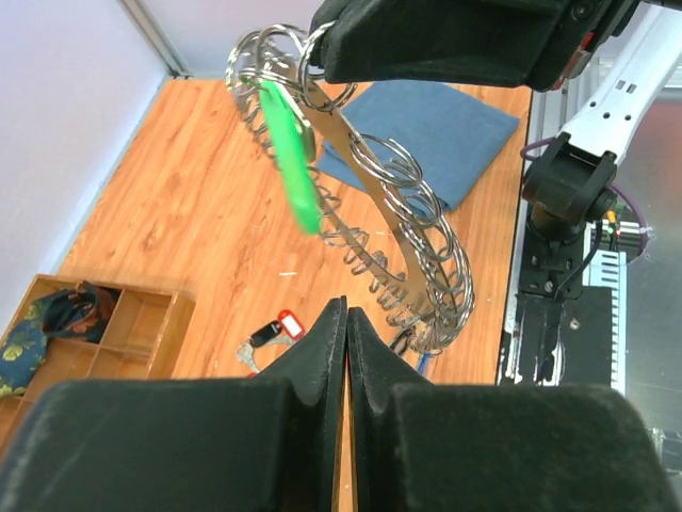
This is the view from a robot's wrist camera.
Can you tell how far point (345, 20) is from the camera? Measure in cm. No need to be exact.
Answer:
10 cm
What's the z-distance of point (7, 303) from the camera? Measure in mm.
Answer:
654 mm
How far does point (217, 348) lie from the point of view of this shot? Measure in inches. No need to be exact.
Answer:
22 in
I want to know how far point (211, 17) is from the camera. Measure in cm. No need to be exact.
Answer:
77 cm
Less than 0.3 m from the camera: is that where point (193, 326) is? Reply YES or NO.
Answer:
NO
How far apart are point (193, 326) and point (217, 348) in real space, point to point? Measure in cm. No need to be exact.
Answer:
5 cm
